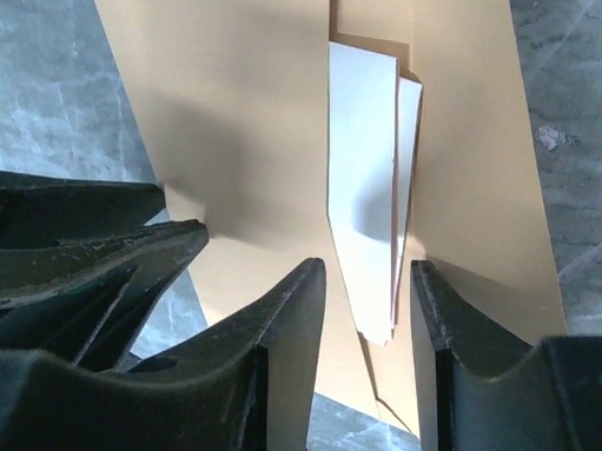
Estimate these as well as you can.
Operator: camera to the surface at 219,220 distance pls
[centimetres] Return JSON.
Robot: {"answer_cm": 20.4}
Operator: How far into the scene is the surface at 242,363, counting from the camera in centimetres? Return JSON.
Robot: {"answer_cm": 7.6}
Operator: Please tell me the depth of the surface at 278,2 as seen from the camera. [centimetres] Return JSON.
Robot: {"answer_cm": 13.3}
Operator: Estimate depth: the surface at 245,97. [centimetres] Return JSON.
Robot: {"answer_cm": 15.8}
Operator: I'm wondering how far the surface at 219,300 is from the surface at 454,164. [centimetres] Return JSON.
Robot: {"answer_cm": 14.4}
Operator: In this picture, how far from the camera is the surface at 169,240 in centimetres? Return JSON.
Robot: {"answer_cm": 18.3}
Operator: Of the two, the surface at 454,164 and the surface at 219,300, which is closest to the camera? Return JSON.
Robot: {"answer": "surface at 454,164"}
